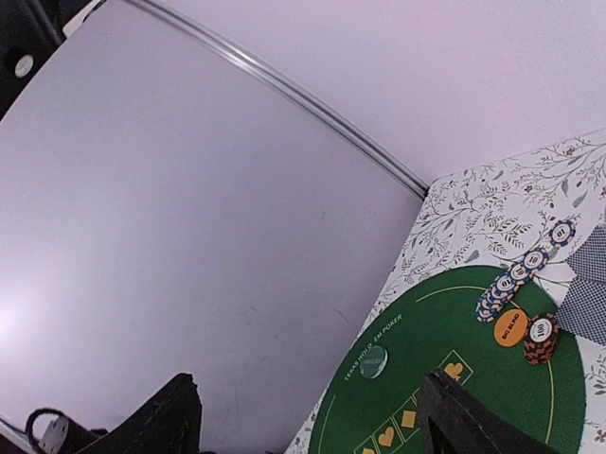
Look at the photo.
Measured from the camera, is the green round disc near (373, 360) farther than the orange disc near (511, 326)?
Yes.

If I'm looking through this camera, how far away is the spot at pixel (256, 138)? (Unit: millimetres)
665 millimetres.

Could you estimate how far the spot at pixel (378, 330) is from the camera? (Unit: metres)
0.575 metres.

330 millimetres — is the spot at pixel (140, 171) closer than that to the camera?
No.

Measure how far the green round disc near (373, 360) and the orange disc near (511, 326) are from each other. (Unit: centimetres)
26.1 centimetres.

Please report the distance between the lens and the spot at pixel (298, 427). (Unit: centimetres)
64.6 centimetres.

